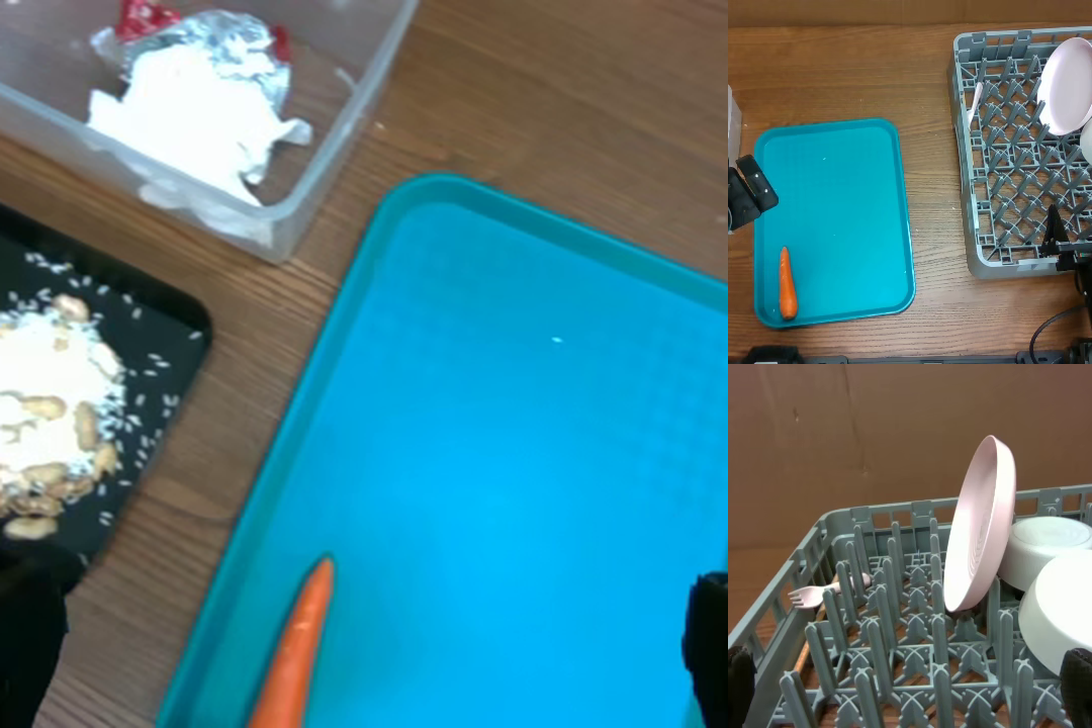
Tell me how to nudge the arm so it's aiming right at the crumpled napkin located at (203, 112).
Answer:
Left by 10.8 cm and up by 3.5 cm
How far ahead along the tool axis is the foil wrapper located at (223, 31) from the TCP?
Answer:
38.0 cm
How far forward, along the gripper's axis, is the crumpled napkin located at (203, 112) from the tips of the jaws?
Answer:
36.5 cm
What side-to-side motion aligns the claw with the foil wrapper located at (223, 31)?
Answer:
Left by 9.4 cm
